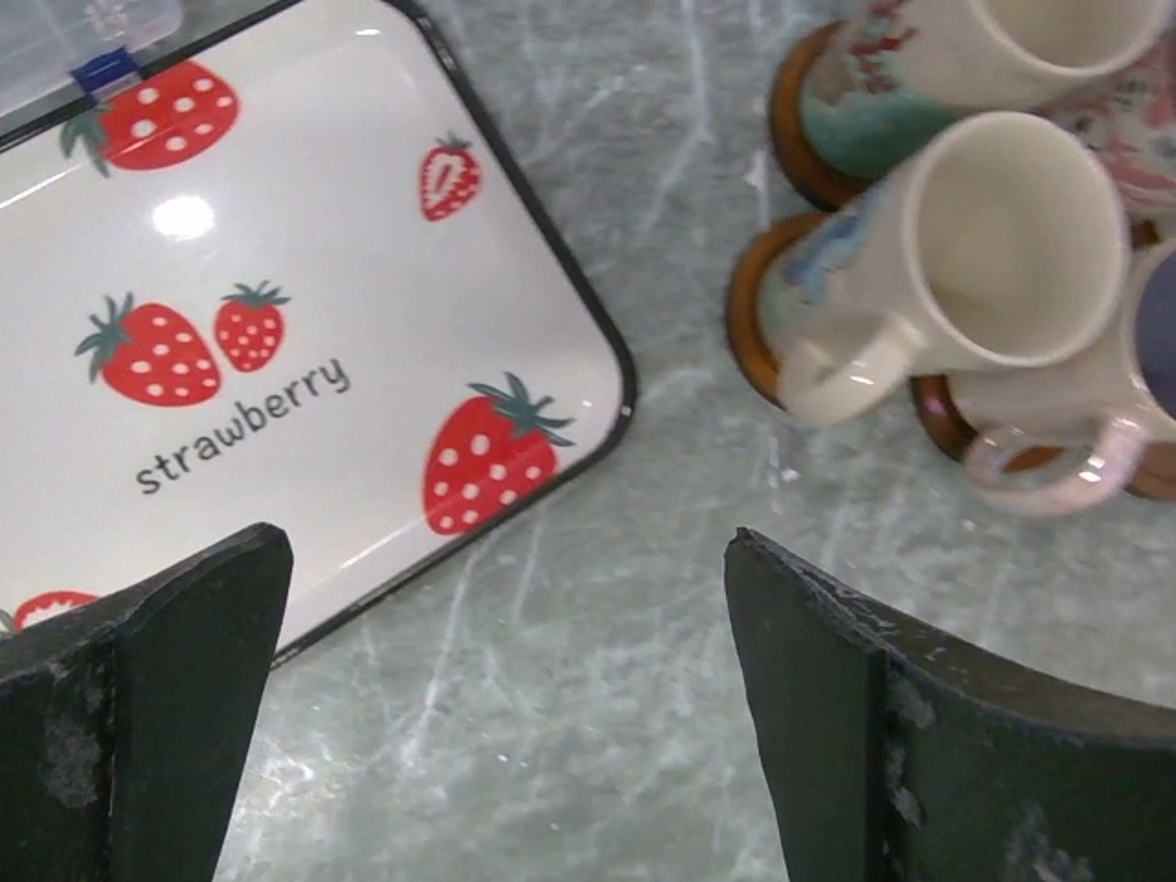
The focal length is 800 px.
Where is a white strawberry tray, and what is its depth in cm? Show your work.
Position in the image: (226, 316)
Edge pixels: (49, 119), (306, 640)
Size in the image = sqrt((306 - 49)^2 + (640 - 119)^2) = 581 px
True size: about 26.6 cm
Distance from the camera = focal length * true size / size in the image = 800 * 26.6 / 581 = 36.6 cm
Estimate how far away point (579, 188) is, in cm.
41.1
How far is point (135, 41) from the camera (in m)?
0.342
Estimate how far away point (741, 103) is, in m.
0.428
